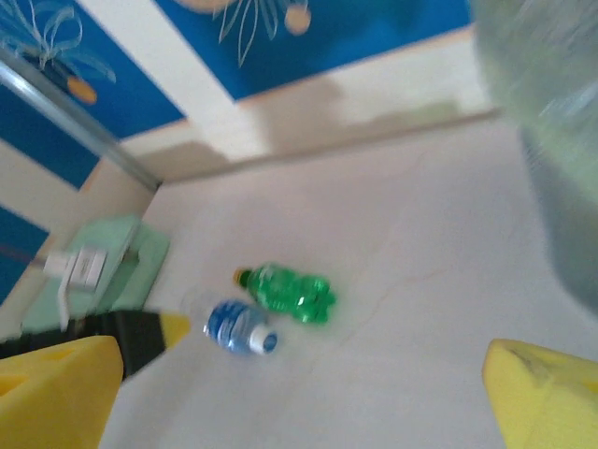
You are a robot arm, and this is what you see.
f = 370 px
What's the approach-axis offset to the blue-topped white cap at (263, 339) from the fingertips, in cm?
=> 26.5 cm
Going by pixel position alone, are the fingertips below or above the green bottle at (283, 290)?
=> below
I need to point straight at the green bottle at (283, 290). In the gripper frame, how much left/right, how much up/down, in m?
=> left by 0.021 m; down by 0.204 m
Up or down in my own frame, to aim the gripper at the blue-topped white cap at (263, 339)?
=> down
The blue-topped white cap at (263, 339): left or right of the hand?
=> left
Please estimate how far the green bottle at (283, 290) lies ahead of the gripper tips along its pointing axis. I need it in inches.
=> 11.8 in
